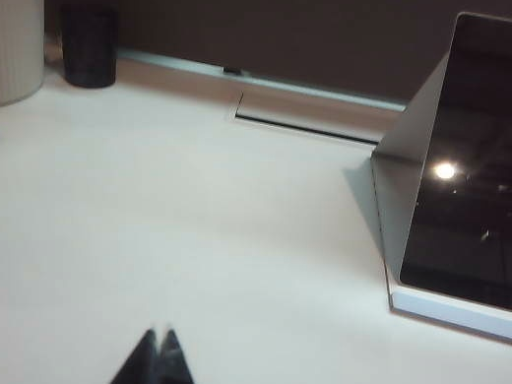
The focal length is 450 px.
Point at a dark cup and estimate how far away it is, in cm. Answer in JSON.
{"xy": [89, 26], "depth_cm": 60.1}
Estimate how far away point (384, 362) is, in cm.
31.2
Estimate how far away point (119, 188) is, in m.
0.45
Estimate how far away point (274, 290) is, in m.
0.36
